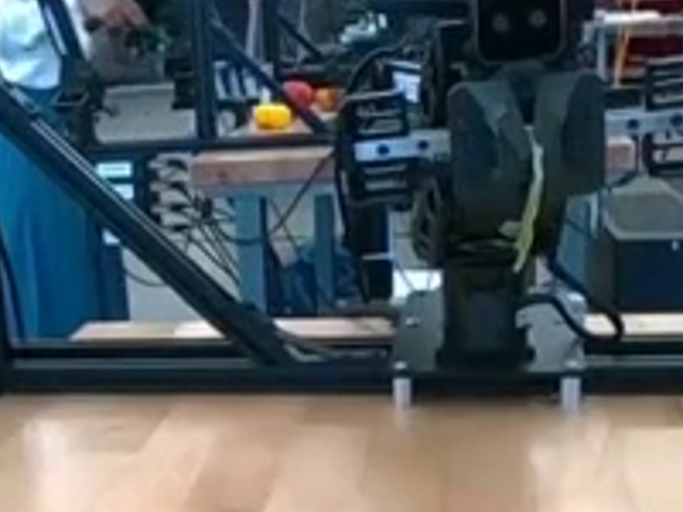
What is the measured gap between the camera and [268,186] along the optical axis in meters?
2.032

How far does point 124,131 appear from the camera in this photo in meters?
2.412

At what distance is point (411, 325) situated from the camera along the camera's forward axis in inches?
30.93

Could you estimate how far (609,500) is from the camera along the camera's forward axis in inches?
22.80

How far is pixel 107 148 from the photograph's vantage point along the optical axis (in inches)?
85.14

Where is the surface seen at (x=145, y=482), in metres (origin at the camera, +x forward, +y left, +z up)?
(0.618, 0.113, -0.130)

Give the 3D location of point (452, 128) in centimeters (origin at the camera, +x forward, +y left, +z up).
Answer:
(64.2, -6.0, 7.0)

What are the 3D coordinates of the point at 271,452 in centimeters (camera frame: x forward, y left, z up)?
(65.9, 4.3, -11.8)

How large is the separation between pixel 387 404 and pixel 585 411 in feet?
0.410

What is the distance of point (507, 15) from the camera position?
617 millimetres

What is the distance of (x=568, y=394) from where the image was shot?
72.1 centimetres

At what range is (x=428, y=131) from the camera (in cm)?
67.6

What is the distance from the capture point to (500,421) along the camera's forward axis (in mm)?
697
